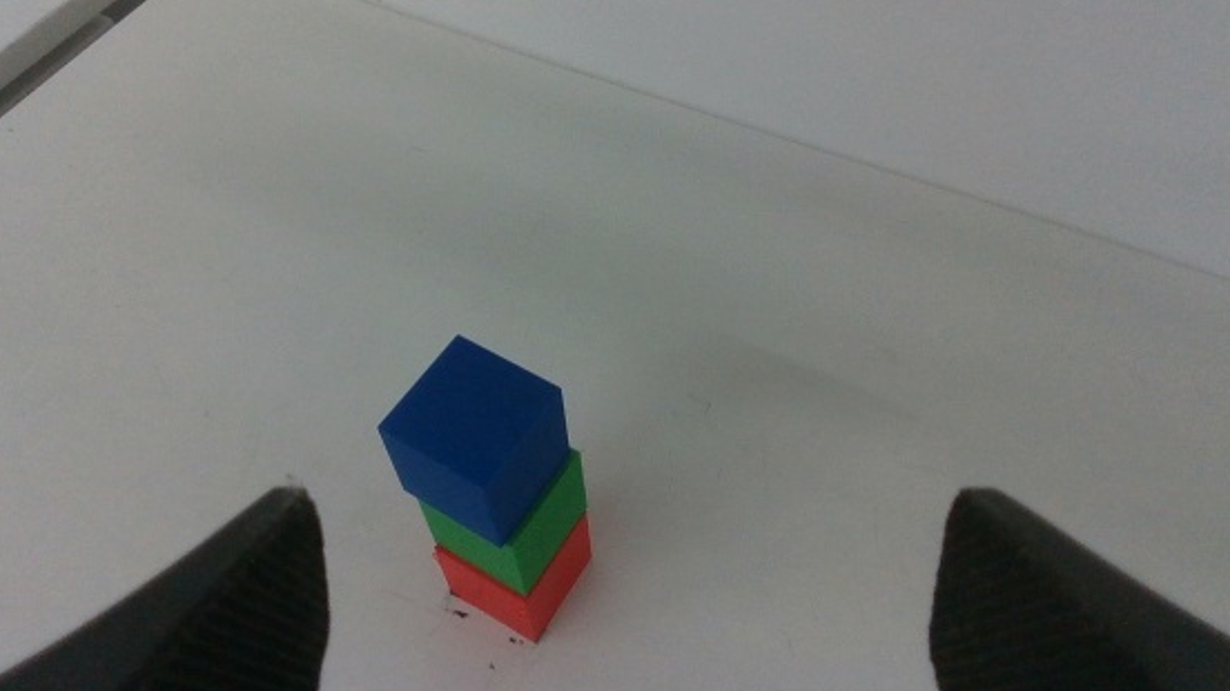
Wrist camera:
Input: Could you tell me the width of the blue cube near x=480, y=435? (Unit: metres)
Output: 0.066 metres
